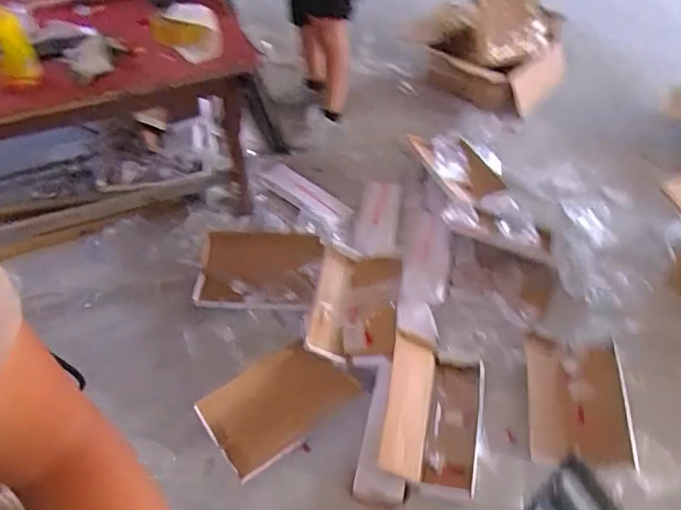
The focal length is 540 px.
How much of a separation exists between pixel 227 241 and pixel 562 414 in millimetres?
1273

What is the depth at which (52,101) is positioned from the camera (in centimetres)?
122.9

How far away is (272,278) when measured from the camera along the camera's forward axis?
6.038 feet

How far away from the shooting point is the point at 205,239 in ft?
6.648

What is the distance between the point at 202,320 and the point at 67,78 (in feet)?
2.777

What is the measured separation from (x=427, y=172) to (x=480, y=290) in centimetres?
56.9

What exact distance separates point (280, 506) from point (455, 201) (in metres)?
1.176

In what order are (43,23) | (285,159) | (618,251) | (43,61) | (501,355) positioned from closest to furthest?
1. (43,61)
2. (43,23)
3. (501,355)
4. (618,251)
5. (285,159)

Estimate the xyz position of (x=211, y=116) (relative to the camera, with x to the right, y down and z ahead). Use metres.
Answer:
(-0.537, -0.579, 2.244)

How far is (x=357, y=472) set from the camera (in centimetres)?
139.3

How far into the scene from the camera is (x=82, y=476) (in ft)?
1.185

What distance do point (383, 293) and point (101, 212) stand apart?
1.195 meters

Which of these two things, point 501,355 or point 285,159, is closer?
point 501,355

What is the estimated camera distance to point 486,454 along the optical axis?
4.560 feet

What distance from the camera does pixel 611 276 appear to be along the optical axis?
185.2 centimetres

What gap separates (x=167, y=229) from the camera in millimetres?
2058

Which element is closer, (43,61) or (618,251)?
(43,61)

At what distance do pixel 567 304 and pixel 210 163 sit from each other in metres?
1.475

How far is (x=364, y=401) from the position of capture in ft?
4.898

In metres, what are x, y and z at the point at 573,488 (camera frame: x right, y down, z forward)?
(0.226, 0.227, 0.520)

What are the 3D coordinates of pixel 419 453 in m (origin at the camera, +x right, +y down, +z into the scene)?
(0.206, 0.521, 1.407)

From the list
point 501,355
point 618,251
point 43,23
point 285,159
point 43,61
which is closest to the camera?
point 43,61

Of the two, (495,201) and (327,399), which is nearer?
(327,399)
